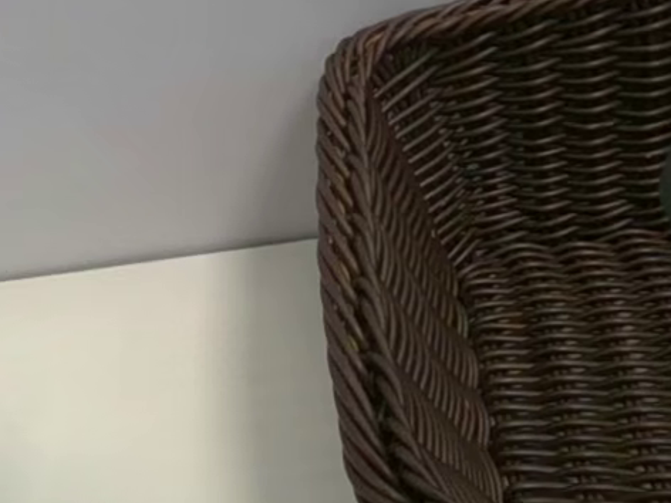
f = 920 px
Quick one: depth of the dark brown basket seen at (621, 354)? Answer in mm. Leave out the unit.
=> 329
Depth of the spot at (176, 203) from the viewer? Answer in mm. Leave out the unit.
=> 396
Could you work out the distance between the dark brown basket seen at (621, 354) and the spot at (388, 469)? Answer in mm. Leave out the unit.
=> 141
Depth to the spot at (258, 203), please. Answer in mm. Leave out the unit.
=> 397
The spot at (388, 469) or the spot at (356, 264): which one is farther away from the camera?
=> spot at (356, 264)
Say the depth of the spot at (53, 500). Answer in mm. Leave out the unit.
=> 344
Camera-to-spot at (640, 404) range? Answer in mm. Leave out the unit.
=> 317
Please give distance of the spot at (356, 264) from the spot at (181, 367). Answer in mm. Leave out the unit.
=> 144
